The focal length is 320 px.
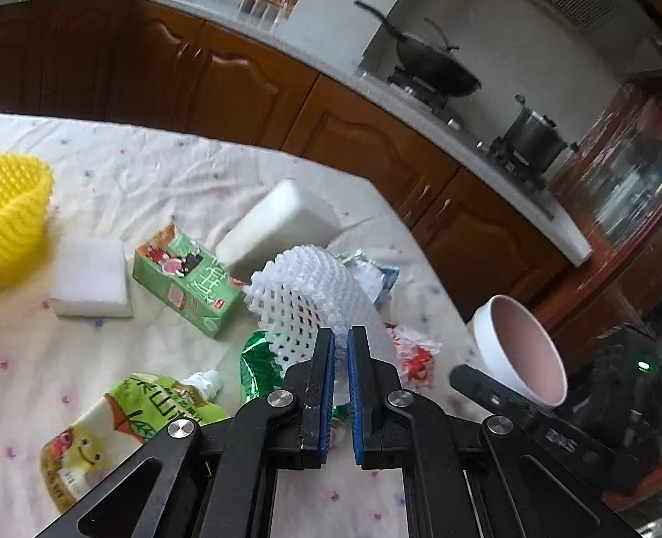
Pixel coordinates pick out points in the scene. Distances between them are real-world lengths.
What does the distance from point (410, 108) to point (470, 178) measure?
240 millimetres

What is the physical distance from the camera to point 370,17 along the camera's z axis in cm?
85.2

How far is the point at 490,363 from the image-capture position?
1.178 ft

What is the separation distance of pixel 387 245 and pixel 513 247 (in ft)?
1.967

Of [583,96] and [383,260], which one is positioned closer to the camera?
[383,260]

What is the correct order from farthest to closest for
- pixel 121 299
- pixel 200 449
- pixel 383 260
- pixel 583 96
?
pixel 583 96 → pixel 383 260 → pixel 121 299 → pixel 200 449

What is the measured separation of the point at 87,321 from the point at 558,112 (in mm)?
1527

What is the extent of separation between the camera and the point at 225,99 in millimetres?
875

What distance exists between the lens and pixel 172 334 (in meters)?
0.211

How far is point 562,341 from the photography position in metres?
0.751

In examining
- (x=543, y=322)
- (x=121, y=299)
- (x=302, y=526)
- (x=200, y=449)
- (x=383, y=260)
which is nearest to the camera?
(x=200, y=449)

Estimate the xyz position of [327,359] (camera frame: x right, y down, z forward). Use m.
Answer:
(-0.001, 0.029, 0.099)

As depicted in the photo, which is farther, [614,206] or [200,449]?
[614,206]

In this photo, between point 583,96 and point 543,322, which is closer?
point 543,322

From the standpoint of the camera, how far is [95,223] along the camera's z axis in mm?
229

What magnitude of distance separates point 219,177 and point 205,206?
0.195 feet

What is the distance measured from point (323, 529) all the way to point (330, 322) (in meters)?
0.156

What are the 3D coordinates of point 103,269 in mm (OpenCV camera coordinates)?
(-164, 2, 192)

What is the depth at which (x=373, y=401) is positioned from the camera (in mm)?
77

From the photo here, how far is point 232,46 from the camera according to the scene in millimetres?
776

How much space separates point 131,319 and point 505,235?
0.891 metres

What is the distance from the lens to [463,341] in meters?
0.368

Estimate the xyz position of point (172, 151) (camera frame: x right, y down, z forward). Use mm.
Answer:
(-196, -143, 346)
